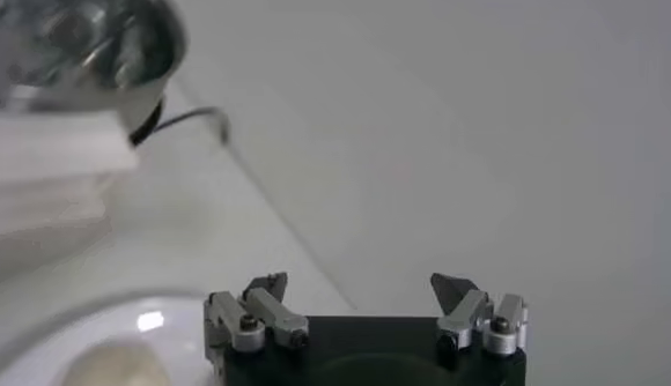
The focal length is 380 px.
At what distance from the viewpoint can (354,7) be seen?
0.431 m

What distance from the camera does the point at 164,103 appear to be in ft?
1.729

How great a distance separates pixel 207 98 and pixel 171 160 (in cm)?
14.3

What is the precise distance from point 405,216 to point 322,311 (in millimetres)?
166

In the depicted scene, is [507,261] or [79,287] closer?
[79,287]

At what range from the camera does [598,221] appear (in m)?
0.356

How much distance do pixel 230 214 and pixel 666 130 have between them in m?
0.461

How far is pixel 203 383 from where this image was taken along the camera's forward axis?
362 mm

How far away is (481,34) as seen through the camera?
0.364 meters

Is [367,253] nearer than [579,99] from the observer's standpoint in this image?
No

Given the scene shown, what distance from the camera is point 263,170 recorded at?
1.850 feet

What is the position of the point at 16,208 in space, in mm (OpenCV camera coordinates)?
(-289, 14, 346)

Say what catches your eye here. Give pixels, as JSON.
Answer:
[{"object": "steamer", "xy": [74, 35]}]

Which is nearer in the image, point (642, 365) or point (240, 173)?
point (642, 365)

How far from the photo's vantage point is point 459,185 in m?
0.418

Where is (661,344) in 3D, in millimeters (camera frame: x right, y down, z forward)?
(307, 143, 348)

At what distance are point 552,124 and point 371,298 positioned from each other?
312 mm

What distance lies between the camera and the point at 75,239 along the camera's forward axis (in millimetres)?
368
